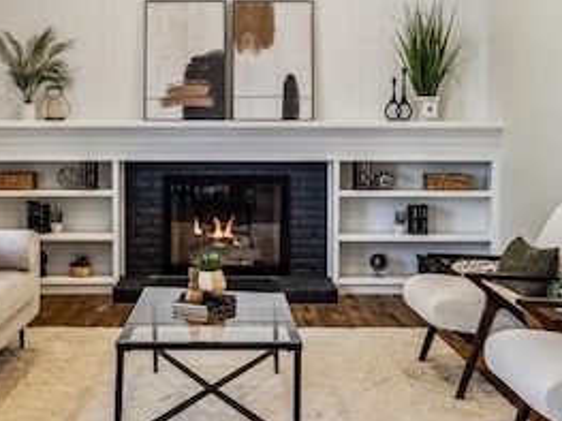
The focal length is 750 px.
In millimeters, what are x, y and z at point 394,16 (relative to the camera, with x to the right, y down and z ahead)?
(914, -1595, 6115)

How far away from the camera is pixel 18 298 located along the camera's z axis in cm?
385

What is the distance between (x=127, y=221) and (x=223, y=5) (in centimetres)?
192

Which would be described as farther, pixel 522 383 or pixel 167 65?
pixel 167 65

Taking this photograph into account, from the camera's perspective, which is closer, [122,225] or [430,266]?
[430,266]

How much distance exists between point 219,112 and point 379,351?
2445 millimetres

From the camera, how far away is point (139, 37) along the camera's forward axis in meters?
5.98

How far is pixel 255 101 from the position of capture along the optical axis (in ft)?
19.6

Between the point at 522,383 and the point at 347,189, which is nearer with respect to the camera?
the point at 522,383

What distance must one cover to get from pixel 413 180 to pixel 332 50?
4.18ft

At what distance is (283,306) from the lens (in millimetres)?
3447

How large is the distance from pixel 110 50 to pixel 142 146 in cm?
87

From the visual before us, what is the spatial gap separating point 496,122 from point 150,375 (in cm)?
349

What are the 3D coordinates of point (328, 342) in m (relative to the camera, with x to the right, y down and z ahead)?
(0.27, 0.78, 4.57)

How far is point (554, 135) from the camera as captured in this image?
5027 mm

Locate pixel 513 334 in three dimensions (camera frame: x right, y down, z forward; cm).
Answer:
(90, 48, 304)

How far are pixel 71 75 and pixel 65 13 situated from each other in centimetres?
51

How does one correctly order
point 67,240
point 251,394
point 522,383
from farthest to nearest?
point 67,240 > point 251,394 > point 522,383

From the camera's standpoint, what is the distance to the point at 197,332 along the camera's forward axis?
2.94m

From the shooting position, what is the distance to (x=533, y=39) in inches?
209

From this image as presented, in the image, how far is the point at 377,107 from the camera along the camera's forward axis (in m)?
6.17

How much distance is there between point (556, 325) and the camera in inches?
122

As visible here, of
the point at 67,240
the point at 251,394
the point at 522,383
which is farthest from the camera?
the point at 67,240
